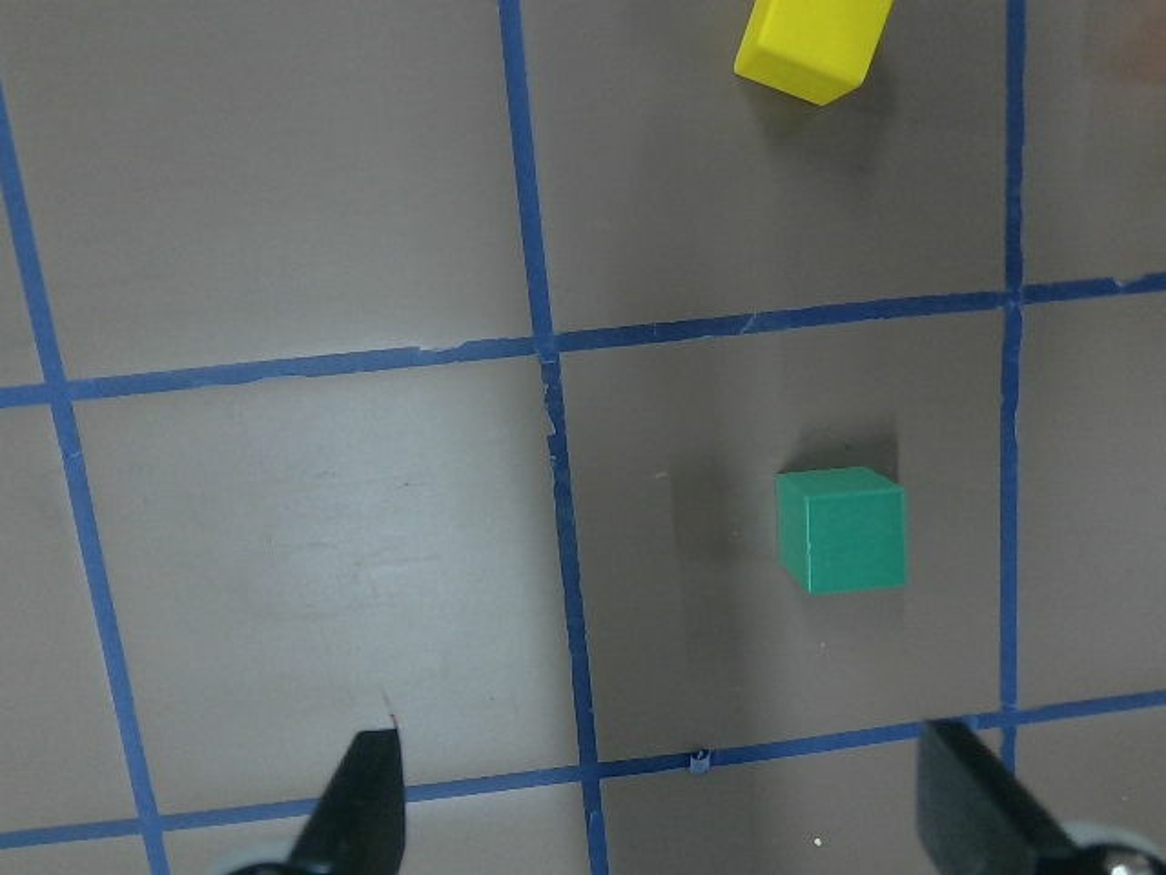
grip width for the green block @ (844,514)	6 centimetres.
